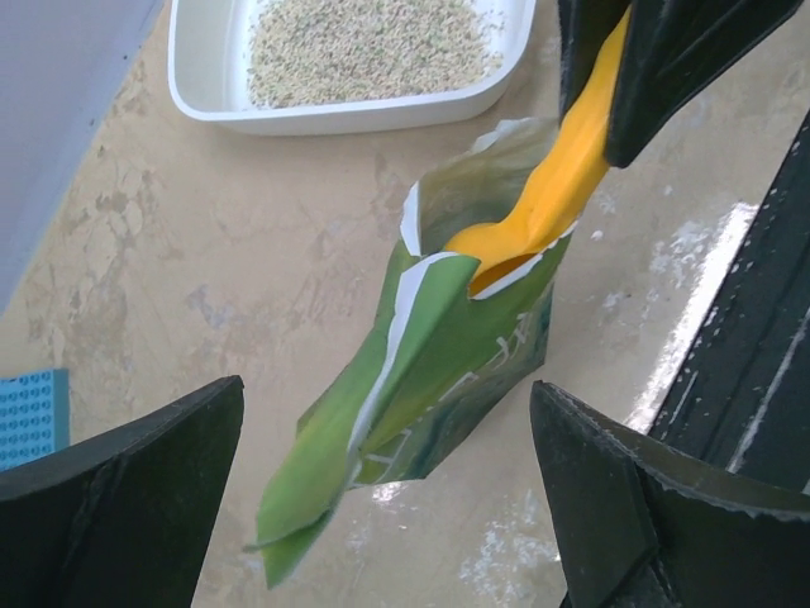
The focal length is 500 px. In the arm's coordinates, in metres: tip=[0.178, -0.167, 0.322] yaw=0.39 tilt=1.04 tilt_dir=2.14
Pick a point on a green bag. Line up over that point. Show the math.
Green bag: pixel (443, 354)
Where the gripper would land: (397, 389)
Gap right in the picture ≈ 0.005 m
Gap up in the picture ≈ 0.015 m
Picture right, in the arm's axes = (cos(yaw), sin(yaw)) = (cos(0.39), sin(0.39)) = (0.925, 0.380)
Picture up, in the arm's axes = (-sin(yaw), cos(yaw)) = (-0.380, 0.925)
Move = gap right * picture right + gap up * picture up = 0.005 * (0.925, 0.380) + 0.015 * (-0.380, 0.925) = (-0.001, 0.016) m
Target = tip + move = (0.178, -0.167) + (-0.001, 0.016) = (0.177, -0.151) m
Length of the move = sqrt((-0.001)^2 + 0.016^2) = 0.016 m
Lined up before the move (within 0.02 m)? 0.016 < 0.02, so yes
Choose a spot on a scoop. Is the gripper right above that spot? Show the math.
Scoop: pixel (558, 190)
Where the gripper would land: (397, 389)
Gap right in the picture ≈ 0.054 m
Gap up in the picture ≈ 0.085 m
Picture right, in the arm's axes = (cos(yaw), sin(yaw)) = (cos(0.39), sin(0.39)) = (0.925, 0.380)
Picture up, in the arm's axes = (-sin(yaw), cos(yaw)) = (-0.380, 0.925)
Move = gap right * picture right + gap up * picture up = 0.054 * (0.925, 0.380) + 0.085 * (-0.380, 0.925) = (0.018, 0.099) m
Target = tip + move = (0.178, -0.167) + (0.018, 0.099) = (0.196, -0.068) m
Length of the move = sqrt(0.018^2 + 0.099^2) = 0.101 m
Lined up (within 0.02 m)? 0.101 >= 0.02, so no
